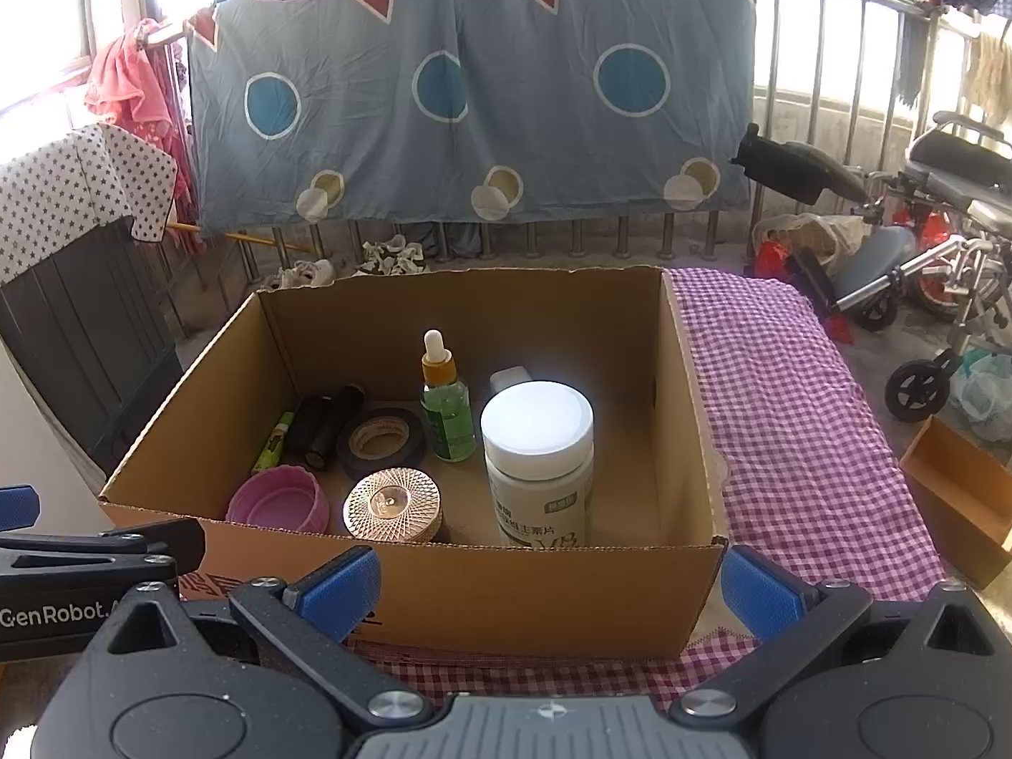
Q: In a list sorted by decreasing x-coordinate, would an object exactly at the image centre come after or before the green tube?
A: before
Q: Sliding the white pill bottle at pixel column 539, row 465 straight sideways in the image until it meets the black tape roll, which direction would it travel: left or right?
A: left
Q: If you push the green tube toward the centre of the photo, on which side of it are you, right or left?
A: left
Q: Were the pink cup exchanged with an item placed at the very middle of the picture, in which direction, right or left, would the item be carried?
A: left
